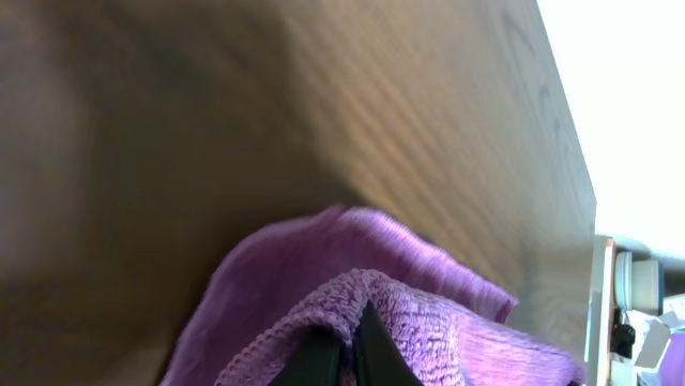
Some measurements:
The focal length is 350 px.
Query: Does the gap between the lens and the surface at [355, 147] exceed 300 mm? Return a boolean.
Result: false
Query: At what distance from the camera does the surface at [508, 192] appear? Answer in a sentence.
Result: I'd say 346 mm.
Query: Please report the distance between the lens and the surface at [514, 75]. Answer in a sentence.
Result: That's 354 mm.
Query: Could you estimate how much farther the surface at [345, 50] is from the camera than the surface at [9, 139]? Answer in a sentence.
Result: The surface at [345, 50] sits 86 mm further back.
